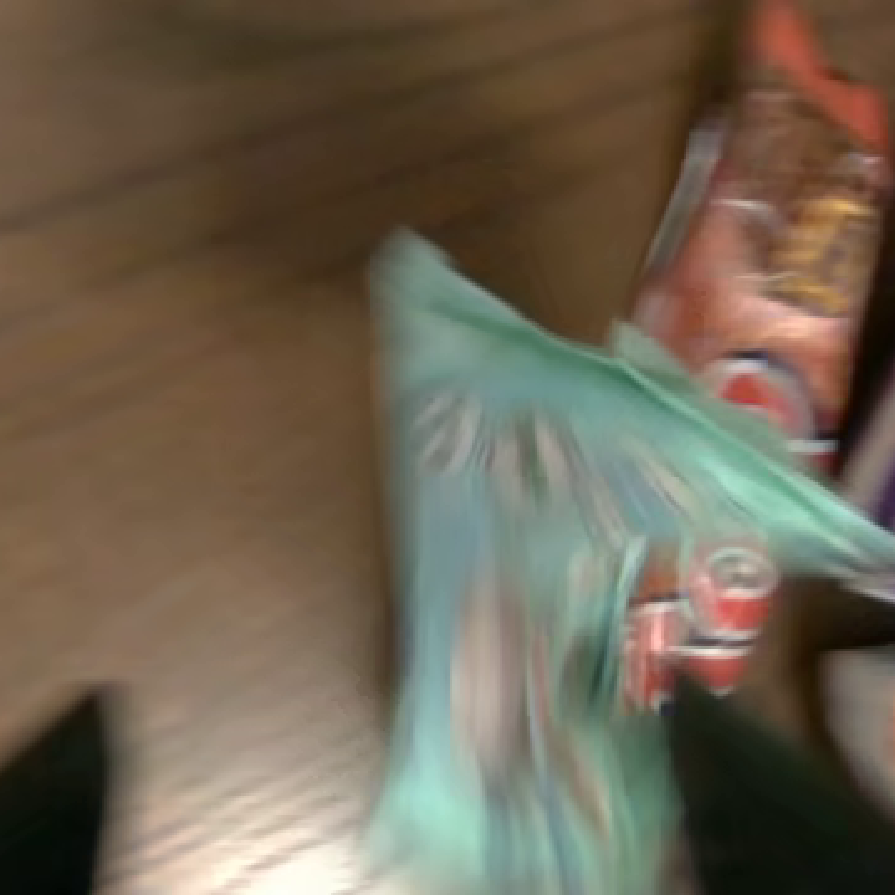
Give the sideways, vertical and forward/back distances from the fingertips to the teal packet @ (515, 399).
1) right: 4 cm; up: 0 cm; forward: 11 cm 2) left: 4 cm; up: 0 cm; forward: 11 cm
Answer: 1
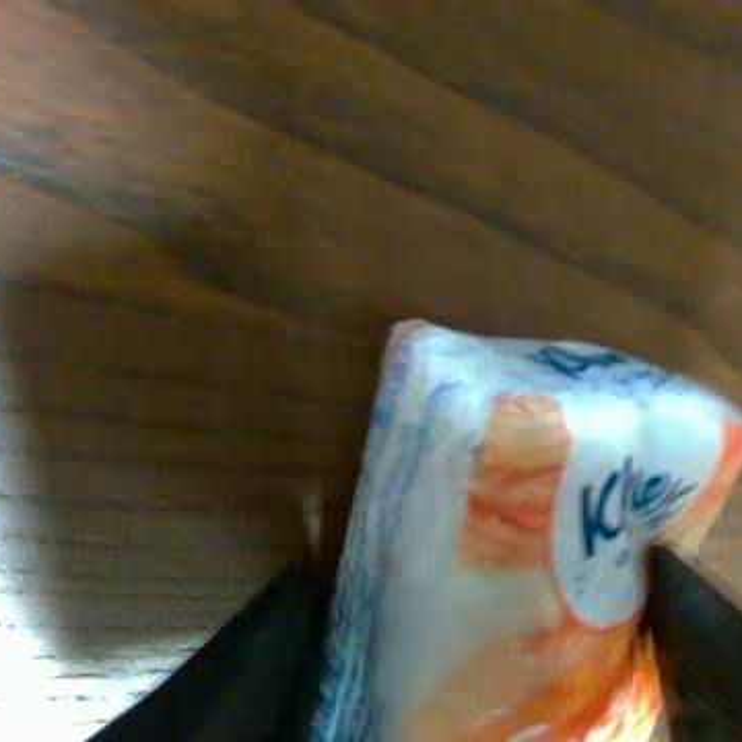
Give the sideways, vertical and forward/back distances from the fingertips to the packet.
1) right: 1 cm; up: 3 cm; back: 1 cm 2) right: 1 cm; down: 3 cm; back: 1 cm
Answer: 1
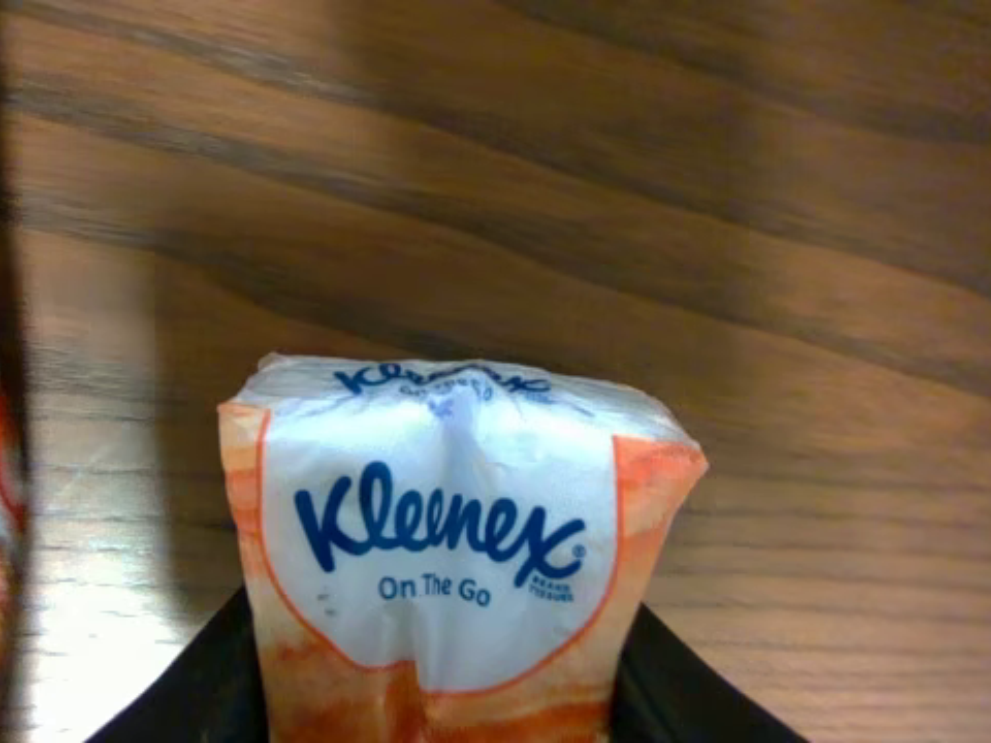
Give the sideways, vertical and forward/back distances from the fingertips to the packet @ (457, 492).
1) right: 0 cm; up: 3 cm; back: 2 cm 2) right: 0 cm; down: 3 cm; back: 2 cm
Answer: 1
